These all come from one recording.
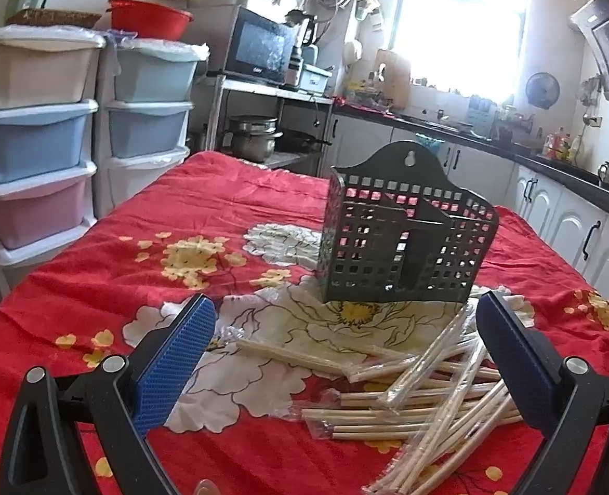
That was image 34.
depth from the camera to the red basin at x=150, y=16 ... 66.0 cm
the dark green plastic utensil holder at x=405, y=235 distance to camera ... 30.0 cm
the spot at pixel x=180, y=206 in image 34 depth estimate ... 44.5 cm
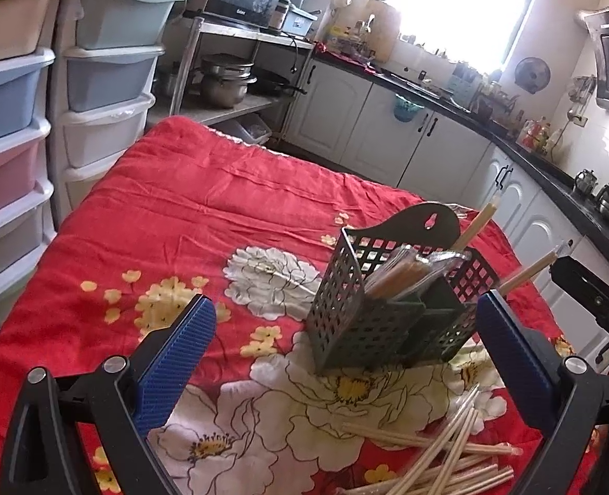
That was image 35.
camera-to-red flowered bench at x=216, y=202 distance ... 43.8 cm
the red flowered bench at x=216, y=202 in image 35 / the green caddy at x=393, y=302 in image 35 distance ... 29.6 cm
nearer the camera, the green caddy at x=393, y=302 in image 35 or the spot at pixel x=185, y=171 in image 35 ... the green caddy at x=393, y=302 in image 35
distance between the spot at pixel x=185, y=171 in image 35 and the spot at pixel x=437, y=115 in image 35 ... 170.0 cm
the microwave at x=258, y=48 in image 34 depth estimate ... 105.0 cm
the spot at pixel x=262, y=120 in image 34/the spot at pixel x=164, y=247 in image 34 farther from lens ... the spot at pixel x=262, y=120 in image 34
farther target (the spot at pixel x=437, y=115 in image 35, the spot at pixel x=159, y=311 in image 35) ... the spot at pixel x=437, y=115 in image 35
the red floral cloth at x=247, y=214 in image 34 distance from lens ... 46.8 cm
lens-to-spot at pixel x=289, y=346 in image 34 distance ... 25.3 cm
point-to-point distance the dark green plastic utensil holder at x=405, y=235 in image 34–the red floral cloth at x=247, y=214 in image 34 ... 25.1 cm
